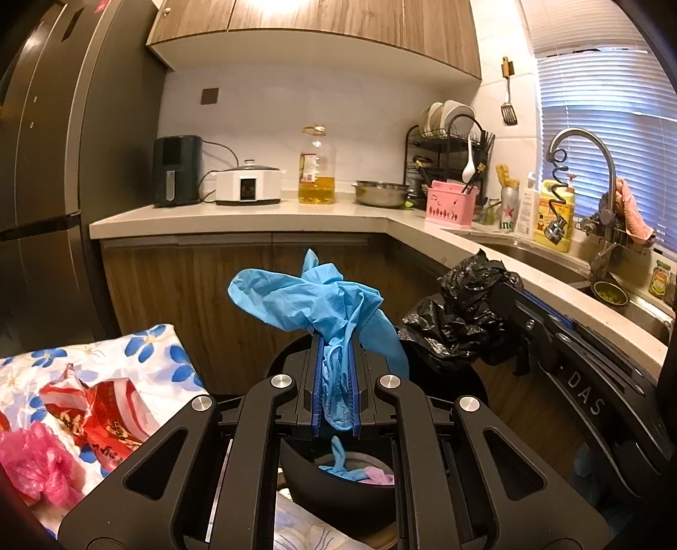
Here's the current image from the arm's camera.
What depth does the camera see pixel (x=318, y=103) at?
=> About 108.3 cm from the camera.
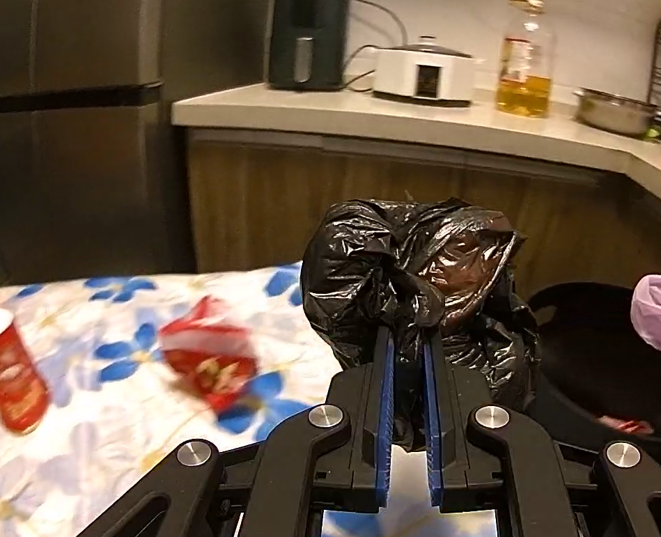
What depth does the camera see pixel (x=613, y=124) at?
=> About 92.9 cm from the camera.
